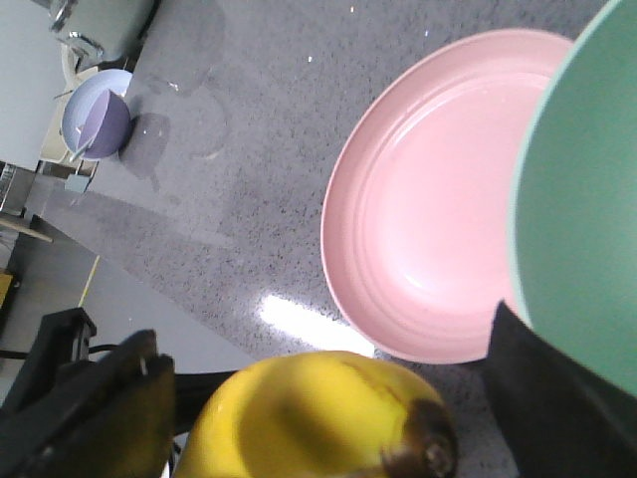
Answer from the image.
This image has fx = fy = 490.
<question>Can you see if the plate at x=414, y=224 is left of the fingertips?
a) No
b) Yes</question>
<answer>a</answer>
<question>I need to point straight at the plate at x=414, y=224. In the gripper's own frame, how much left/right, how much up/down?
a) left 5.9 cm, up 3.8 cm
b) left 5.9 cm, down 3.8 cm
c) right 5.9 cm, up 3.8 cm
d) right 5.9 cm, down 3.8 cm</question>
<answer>d</answer>
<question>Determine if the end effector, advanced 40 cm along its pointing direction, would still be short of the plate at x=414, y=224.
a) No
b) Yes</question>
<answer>a</answer>
